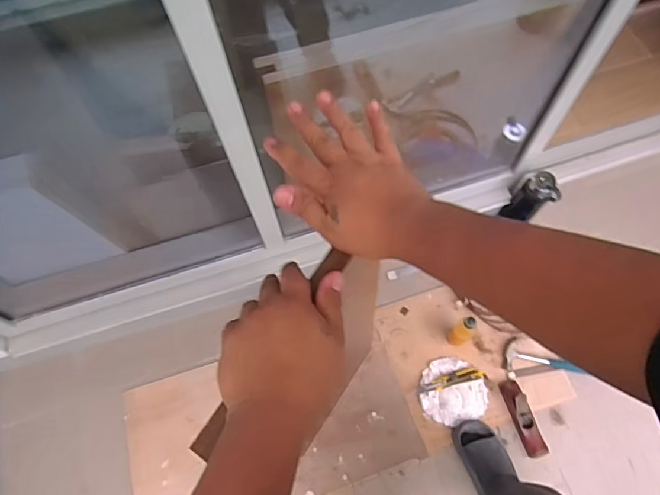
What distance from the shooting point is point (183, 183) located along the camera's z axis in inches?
44.99

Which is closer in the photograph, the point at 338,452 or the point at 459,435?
the point at 338,452

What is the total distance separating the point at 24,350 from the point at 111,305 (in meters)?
0.231

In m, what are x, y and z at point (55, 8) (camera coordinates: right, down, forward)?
(-0.614, -0.535, 1.033)

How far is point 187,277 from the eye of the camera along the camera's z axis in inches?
52.08

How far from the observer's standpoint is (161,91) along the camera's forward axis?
124.7 cm

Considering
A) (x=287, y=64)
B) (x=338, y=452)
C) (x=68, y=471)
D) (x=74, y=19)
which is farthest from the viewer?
(x=287, y=64)

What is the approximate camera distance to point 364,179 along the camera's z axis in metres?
0.390

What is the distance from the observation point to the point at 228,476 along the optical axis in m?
0.311

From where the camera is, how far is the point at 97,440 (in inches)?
48.43

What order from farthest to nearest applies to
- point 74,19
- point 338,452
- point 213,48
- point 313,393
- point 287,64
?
1. point 287,64
2. point 74,19
3. point 338,452
4. point 213,48
5. point 313,393

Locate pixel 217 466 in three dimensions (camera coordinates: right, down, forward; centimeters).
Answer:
(-7.7, 15.0, 31.4)

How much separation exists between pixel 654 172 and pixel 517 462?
1002 millimetres

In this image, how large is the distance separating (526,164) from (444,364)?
0.583 metres

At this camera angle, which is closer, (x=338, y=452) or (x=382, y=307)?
(x=338, y=452)

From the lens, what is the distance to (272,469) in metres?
0.320

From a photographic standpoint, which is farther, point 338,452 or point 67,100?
point 67,100

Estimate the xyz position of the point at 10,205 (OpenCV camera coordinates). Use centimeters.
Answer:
(-83.0, -11.0, 120.0)

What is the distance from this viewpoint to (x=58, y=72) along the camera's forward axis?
42.51 inches

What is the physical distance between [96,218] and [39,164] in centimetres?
18.1

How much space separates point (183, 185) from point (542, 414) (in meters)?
1.078

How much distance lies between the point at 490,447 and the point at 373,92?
1.125 meters

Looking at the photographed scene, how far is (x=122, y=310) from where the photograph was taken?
134.0 centimetres
